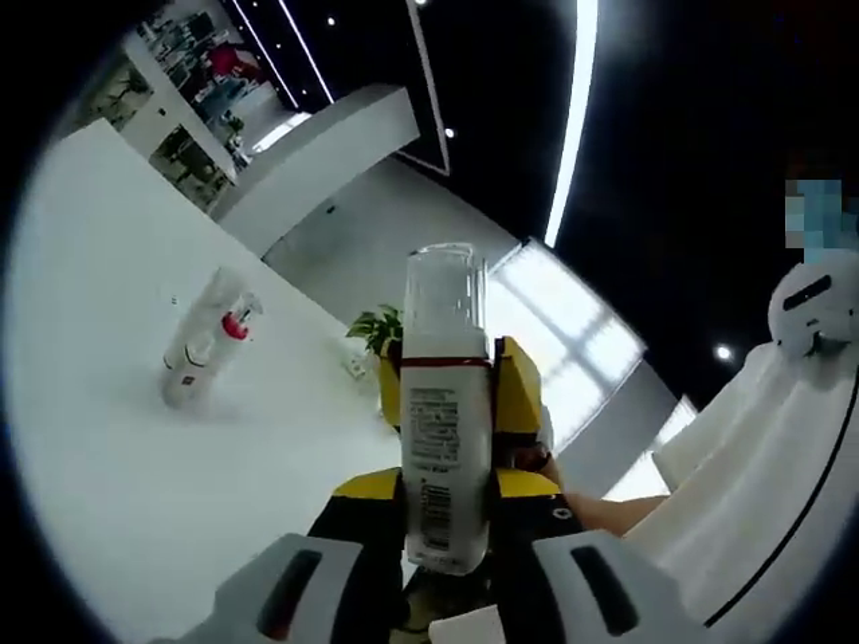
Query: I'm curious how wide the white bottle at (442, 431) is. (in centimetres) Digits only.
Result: 3.1
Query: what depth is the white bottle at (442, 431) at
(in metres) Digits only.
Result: 0.090
